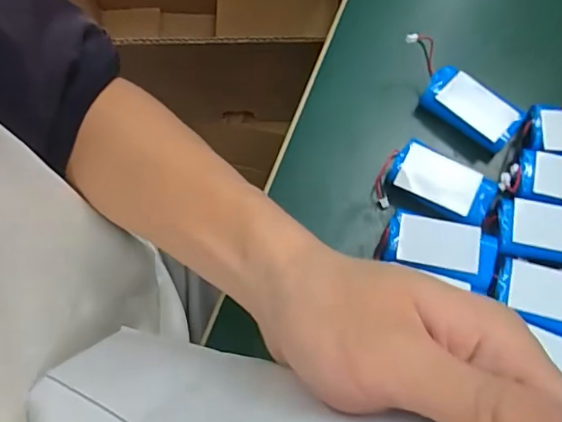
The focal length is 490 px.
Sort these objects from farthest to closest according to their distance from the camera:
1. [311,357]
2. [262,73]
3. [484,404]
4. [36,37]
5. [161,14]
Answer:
[161,14] > [262,73] > [36,37] > [311,357] > [484,404]

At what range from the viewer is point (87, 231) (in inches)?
13.04

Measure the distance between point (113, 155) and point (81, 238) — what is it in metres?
0.073

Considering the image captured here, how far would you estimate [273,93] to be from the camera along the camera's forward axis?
28.75 inches

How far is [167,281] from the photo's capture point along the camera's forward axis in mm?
471

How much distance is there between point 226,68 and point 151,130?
0.462 m

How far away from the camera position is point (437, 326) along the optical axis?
15.3cm

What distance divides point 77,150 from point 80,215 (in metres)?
0.048

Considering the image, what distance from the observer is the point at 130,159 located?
28.0cm

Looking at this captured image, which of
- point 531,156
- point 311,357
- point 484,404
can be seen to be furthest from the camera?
point 531,156

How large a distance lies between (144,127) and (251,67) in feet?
1.499

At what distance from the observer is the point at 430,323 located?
15.4 cm

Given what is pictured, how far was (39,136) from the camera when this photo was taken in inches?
10.72

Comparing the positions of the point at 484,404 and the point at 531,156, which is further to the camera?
the point at 531,156

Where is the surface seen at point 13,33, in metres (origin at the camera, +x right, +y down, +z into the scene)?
(-0.142, -0.094, 0.261)

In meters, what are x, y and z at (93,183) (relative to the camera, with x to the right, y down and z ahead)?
(-0.114, -0.017, 0.301)

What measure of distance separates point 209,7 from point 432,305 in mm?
808

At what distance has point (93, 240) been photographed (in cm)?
33.8

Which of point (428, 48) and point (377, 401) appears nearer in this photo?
point (377, 401)

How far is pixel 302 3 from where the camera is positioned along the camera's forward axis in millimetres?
827

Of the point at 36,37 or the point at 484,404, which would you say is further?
the point at 36,37

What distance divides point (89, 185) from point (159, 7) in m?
0.658

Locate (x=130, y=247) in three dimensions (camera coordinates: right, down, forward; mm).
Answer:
(-117, 28, 382)
